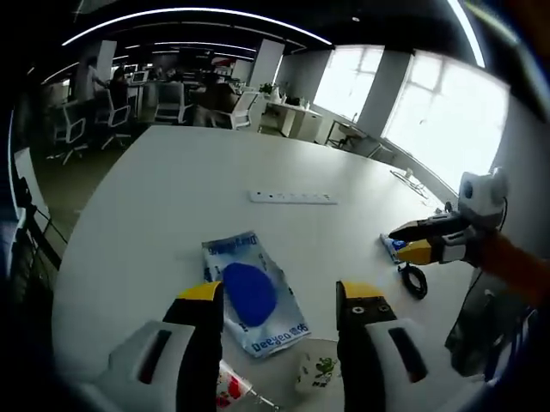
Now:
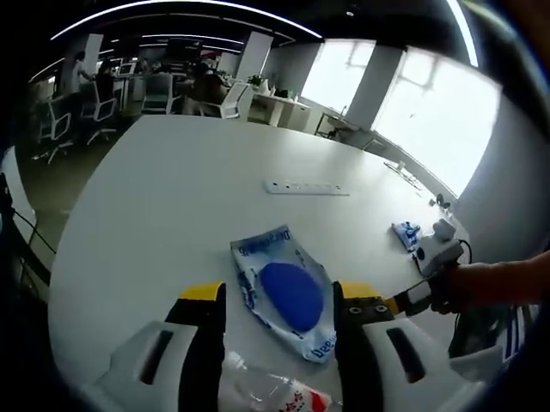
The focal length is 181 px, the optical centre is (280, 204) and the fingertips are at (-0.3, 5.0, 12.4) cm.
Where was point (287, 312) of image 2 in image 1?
[240, 308]
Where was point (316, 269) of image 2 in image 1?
[276, 273]
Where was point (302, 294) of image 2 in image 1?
[257, 293]
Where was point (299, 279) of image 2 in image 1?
[258, 279]
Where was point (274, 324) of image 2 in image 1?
[227, 316]
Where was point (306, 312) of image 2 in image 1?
[257, 310]
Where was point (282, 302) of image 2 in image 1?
[237, 298]
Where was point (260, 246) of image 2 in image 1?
[228, 248]
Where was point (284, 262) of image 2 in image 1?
[247, 263]
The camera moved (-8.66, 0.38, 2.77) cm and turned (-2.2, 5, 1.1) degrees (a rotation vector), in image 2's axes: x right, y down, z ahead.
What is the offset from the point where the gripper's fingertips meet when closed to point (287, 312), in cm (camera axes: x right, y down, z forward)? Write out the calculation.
Match in image 1: (240, 308)
Lens distortion: too large to triangulate
Depth ≈ 20.3 cm
Right of the camera ≈ 1.0 cm
Down from the camera ≈ 14.0 cm
Offset = (right, down, depth) − fingertips = (1.0, 14.0, 20.3) − (-0.3, 5.0, 12.4) = (1.3, 9.0, 7.9) cm
Between the fingers? no
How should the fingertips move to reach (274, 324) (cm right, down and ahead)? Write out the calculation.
Match in image 1: (227, 316)
Lens distortion: too large to triangulate
Depth ≈ 18.7 cm
Right of the camera ≈ -0.7 cm
Down from the camera ≈ 14.7 cm
Offset = (right, down, depth) − fingertips = (-0.7, 14.7, 18.7) − (-0.3, 5.0, 12.4) = (-0.4, 9.7, 6.3) cm
Between the fingers? no
